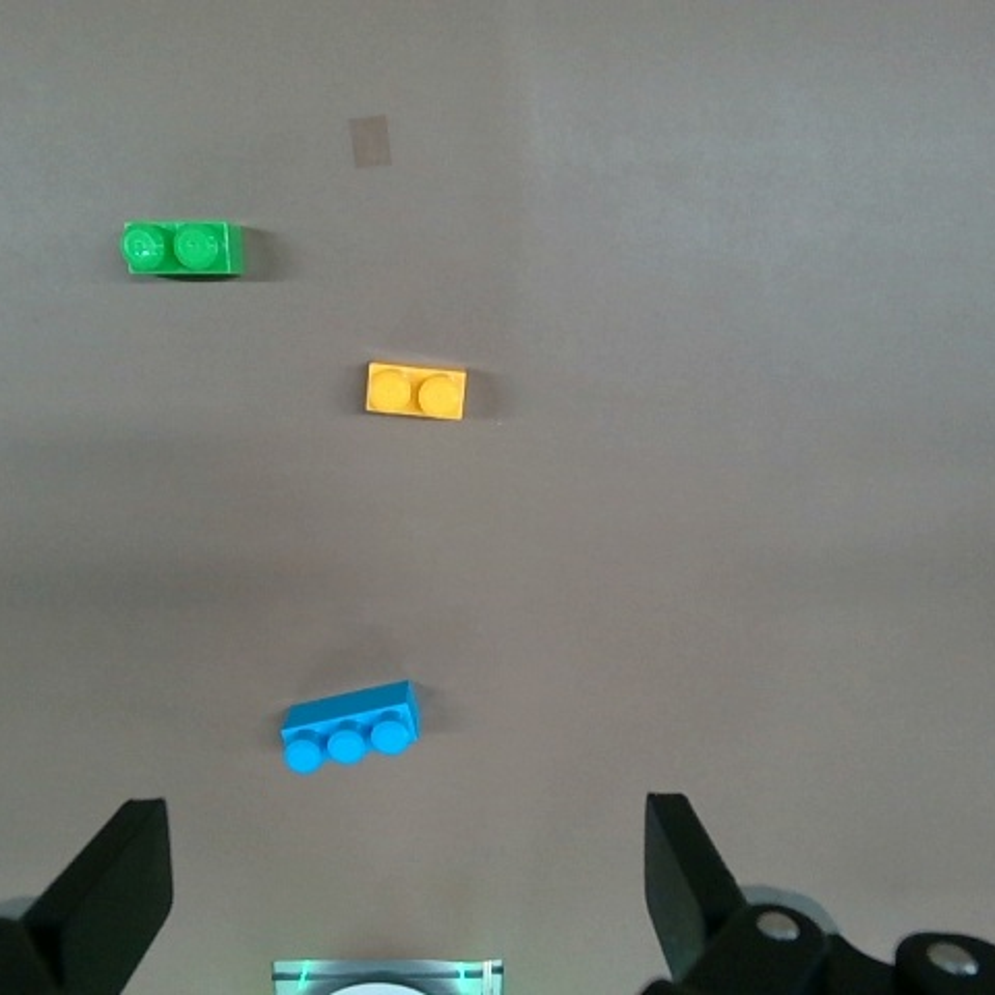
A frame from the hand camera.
If you use the block at <376, 720> as a reference, is the green brick at <154, 247> on the left or the right in the photo?
left
Up or down in the image: which way must the green brick at <154, 247> move to reach the block at <376, 720>?
down
Moving the gripper 0.18 meters ahead, are its fingertips left short of the green brick at <154, 247>?
Yes.
Can you tell me whether moving the gripper 0.27 meters forward would leave its fingertips short of the block at <376, 720>?
Yes.
